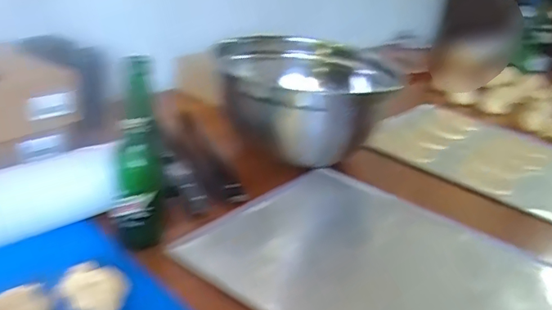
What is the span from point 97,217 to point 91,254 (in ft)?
0.245

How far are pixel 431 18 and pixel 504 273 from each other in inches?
55.82

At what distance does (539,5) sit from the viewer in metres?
2.164

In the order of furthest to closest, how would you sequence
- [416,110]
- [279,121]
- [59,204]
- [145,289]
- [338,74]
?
[416,110]
[338,74]
[279,121]
[59,204]
[145,289]

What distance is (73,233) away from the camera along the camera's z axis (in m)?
0.606

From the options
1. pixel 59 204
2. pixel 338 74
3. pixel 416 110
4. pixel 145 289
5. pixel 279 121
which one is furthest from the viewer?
pixel 416 110

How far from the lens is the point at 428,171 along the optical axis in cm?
89.3

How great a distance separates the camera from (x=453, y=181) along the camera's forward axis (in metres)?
0.857

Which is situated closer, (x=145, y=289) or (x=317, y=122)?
(x=145, y=289)

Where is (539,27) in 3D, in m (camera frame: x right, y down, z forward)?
(1.111, -0.538, 2.127)

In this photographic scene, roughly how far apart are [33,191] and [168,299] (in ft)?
0.754

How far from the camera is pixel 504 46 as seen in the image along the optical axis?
1634mm

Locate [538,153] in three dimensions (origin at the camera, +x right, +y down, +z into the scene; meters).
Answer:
(0.501, -0.003, 0.965)

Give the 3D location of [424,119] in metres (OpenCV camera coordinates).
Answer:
(0.324, -0.078, 1.101)

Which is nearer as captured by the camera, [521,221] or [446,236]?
[446,236]

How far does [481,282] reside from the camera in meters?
0.660

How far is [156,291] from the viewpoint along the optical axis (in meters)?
0.508

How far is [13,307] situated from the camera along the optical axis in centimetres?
44.0

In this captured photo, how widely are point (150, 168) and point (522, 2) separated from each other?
2.210 m

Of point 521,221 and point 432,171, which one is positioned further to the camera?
point 432,171

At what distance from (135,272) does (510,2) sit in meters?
1.658

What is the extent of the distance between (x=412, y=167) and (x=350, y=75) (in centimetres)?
20.2

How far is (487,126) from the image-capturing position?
3.578 ft
